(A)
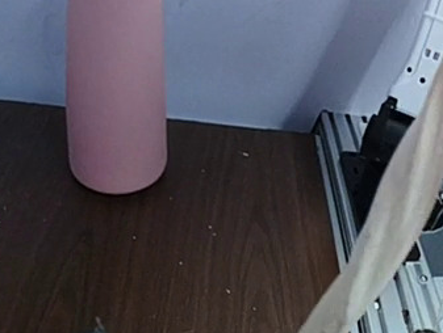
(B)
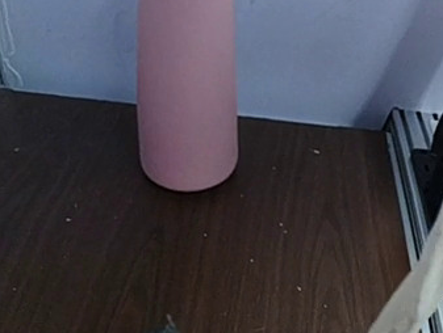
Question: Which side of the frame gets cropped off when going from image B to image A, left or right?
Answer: left

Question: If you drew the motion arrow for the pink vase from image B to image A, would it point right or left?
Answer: left

